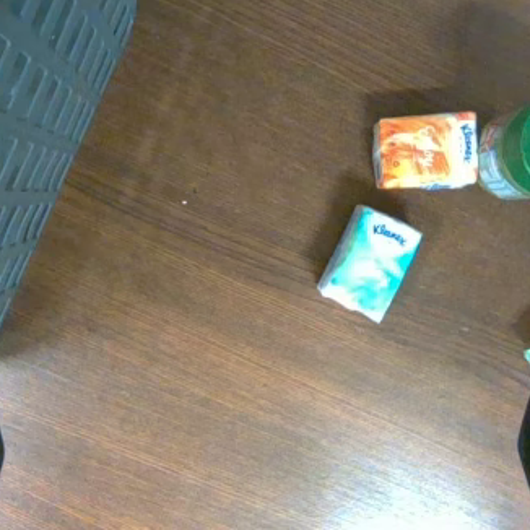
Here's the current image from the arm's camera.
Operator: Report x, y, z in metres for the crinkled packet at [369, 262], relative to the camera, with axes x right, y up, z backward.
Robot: (0.077, -0.018, -0.391)
